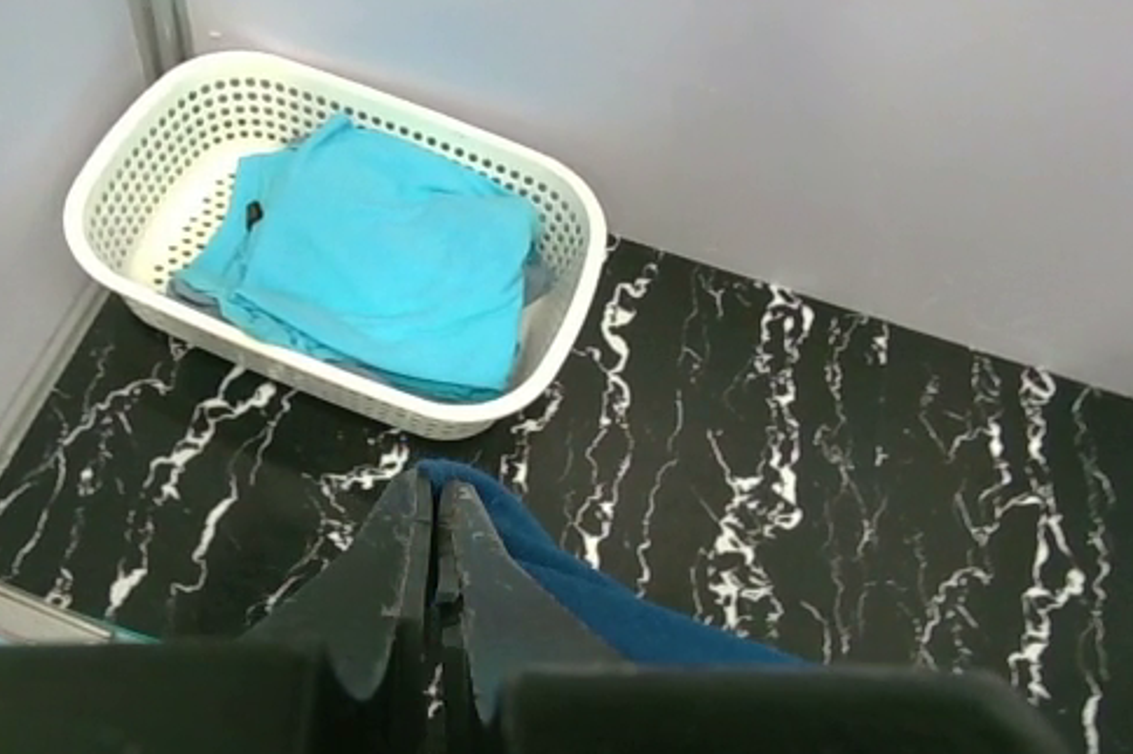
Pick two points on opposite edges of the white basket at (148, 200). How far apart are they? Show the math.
Physical size: about 35.8 cm
Edges: (99, 143), (577, 334)
Apparent size = sqrt((577 - 99)^2 + (334 - 143)^2) = 515 px
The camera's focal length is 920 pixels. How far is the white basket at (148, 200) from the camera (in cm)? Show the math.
Depth = focal length * physical size / apparent size = 920 * 35.8 / 515 = 64.0 cm
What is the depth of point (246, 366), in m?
0.660
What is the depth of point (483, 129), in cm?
69.5
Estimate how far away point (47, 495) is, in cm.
60.5
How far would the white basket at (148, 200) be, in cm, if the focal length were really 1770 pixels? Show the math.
Depth = focal length * physical size / apparent size = 1770 * 35.8 / 515 = 123.0 cm
